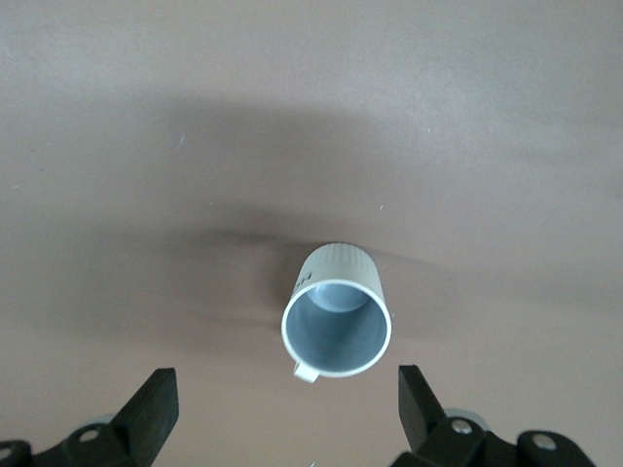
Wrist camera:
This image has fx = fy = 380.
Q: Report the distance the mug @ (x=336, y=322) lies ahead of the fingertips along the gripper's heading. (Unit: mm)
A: About 199 mm
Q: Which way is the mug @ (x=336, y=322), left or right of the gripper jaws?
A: Right
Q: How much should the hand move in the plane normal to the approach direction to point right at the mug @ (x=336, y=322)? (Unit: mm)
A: Right: 34 mm, down: 49 mm
